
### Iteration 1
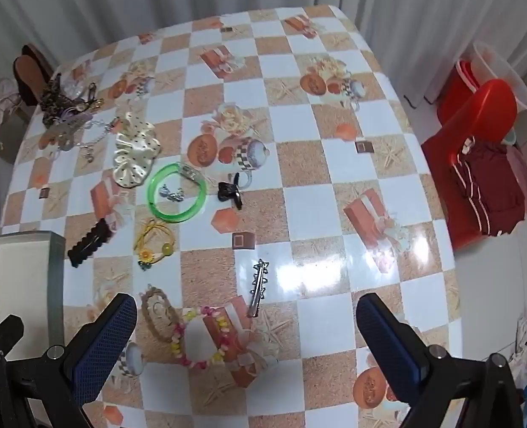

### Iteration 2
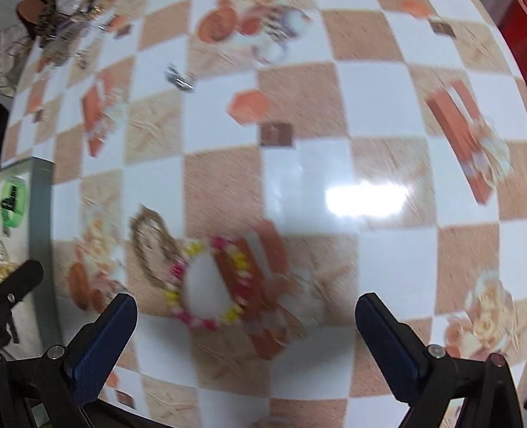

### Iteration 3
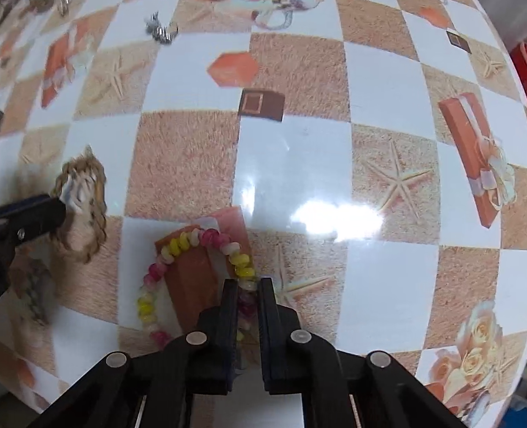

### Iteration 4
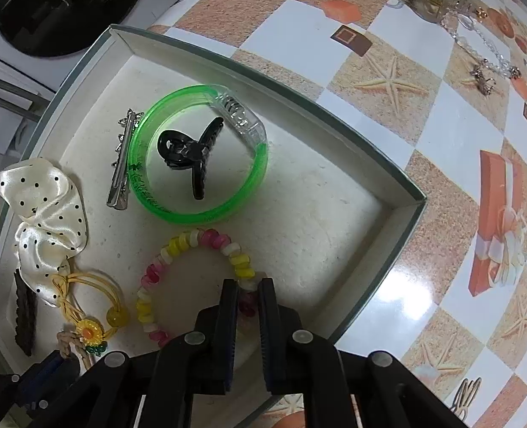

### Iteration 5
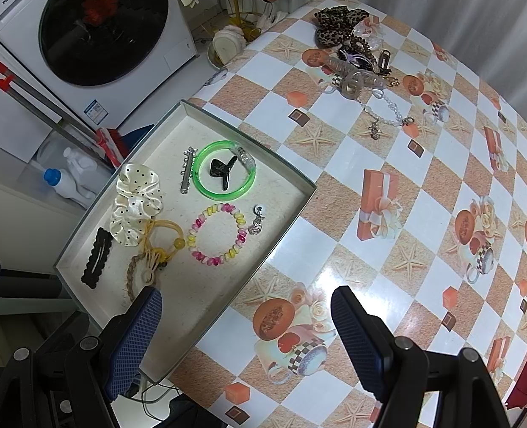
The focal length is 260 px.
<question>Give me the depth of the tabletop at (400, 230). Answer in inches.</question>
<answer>11.8 inches.</answer>
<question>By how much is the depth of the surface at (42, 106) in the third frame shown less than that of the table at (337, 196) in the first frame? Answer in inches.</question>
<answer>6.3 inches.</answer>
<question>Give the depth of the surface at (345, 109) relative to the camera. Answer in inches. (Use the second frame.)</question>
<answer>6.9 inches.</answer>
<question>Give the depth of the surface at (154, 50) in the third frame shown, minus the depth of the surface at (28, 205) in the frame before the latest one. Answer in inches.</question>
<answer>1.8 inches.</answer>
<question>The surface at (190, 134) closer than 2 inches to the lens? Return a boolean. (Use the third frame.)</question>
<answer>False</answer>
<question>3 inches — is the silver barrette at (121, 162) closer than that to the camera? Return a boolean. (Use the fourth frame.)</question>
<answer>False</answer>
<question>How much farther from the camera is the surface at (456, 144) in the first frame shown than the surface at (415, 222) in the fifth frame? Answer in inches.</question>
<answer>12.2 inches.</answer>
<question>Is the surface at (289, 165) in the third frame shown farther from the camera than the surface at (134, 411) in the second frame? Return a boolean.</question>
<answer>False</answer>
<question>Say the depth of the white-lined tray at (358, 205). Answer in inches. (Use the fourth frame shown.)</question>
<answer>5.0 inches.</answer>
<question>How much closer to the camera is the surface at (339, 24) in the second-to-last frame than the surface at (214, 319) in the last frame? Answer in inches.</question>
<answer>5.3 inches.</answer>
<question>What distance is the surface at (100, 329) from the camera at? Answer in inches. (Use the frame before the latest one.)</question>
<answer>5.0 inches.</answer>
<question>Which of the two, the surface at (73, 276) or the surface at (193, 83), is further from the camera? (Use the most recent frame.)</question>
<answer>The surface at (193, 83).</answer>
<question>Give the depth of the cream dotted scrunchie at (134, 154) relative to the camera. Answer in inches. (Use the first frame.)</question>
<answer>11.7 inches.</answer>
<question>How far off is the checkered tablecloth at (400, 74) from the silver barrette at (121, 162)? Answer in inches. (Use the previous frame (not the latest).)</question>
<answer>7.2 inches.</answer>
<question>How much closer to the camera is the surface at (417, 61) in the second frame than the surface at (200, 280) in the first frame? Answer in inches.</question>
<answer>4.6 inches.</answer>
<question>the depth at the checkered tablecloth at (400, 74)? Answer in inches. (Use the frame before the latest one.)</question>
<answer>5.3 inches.</answer>
